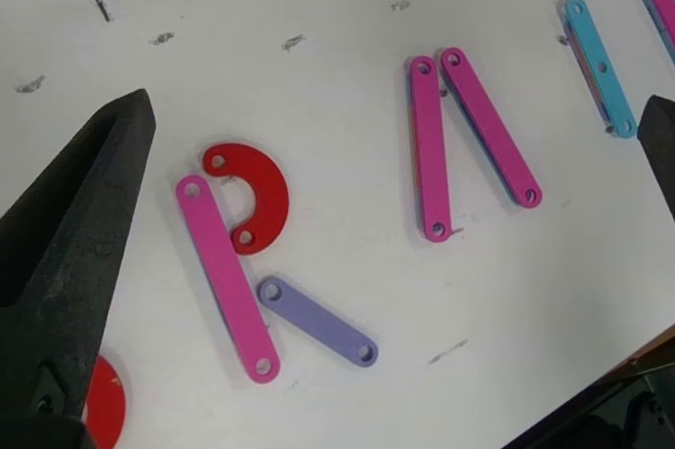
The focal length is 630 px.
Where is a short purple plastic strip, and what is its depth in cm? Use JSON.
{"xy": [459, 73], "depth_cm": 45.4}
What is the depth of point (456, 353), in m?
0.424
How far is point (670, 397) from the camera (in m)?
0.551
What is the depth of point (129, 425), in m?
0.352
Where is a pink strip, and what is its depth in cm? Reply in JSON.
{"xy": [221, 264], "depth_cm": 37.4}
